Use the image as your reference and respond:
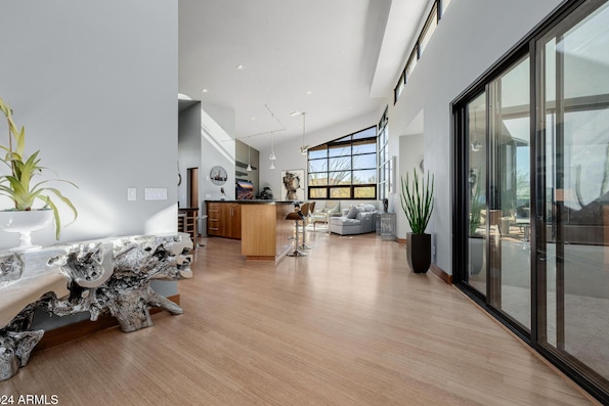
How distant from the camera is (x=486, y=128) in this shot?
2.64 m

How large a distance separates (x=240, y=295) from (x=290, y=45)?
4.42 metres

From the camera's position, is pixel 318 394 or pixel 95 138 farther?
pixel 95 138

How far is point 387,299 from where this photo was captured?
115 inches

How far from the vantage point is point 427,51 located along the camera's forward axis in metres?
4.22

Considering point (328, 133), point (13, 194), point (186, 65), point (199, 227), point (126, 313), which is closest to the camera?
point (13, 194)

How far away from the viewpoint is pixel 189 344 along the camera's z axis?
205cm

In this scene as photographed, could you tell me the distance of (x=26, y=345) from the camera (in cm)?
182

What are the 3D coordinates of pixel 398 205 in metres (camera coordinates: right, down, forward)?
(2.26, 0.05, 6.79)

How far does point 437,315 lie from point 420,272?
148cm

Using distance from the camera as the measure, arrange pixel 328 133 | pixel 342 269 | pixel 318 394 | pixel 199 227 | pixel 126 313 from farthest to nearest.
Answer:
pixel 328 133 → pixel 199 227 → pixel 342 269 → pixel 126 313 → pixel 318 394

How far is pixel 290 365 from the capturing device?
176 cm

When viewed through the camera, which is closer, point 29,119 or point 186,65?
point 29,119

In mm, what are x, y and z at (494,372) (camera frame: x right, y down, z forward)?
(1114, 992, 1648)

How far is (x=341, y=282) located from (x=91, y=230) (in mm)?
2570

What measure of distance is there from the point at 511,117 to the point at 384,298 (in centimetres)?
201

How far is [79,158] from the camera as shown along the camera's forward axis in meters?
2.21

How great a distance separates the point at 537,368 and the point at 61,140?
351cm

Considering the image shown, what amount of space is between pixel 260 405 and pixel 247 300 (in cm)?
156

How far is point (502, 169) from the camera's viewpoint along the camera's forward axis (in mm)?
2409

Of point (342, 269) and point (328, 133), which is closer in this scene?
point (342, 269)

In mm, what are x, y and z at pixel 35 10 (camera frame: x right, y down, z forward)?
(-1835, -1316, 2011)

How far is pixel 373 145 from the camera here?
34.5 ft
